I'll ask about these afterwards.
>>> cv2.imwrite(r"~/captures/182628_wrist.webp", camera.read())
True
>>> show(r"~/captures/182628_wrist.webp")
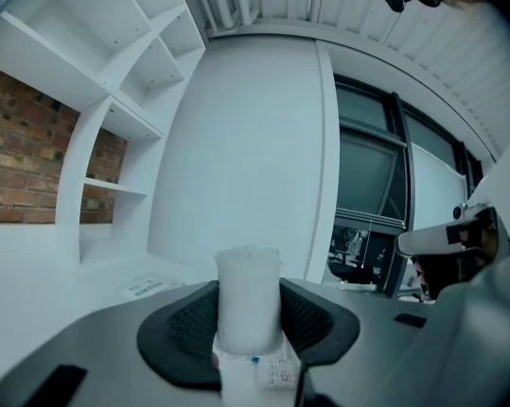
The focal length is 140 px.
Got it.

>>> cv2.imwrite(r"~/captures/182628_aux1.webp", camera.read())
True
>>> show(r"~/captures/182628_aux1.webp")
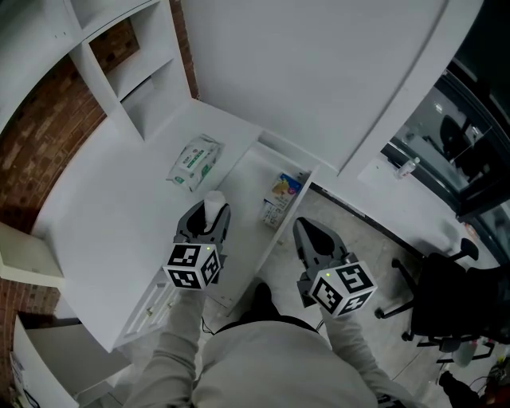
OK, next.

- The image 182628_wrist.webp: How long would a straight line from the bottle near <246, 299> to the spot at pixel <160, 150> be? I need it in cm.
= 63.0
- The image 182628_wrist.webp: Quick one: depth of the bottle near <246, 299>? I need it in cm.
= 7.2
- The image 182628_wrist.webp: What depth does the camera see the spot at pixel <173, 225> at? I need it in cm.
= 77.2
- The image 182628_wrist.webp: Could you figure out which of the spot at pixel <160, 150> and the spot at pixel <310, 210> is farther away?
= spot at pixel <310, 210>
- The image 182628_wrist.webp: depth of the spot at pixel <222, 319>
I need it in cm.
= 7.2
